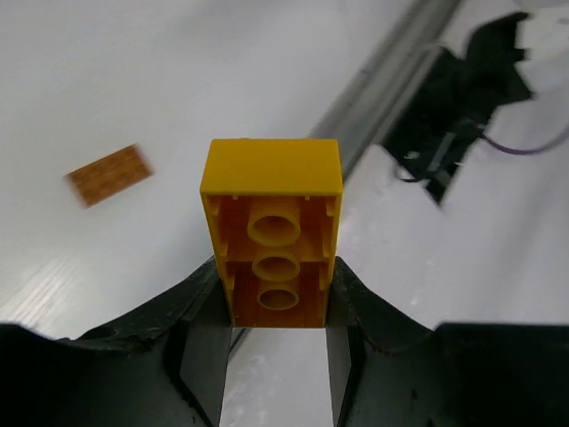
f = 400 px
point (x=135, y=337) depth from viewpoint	7 cm
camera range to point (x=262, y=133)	43 cm
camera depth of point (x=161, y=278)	36 cm
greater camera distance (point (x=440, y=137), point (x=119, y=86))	point (x=440, y=137)
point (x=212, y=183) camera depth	9 cm
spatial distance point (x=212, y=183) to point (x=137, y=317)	3 cm
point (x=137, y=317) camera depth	8 cm
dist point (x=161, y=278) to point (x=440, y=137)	38 cm
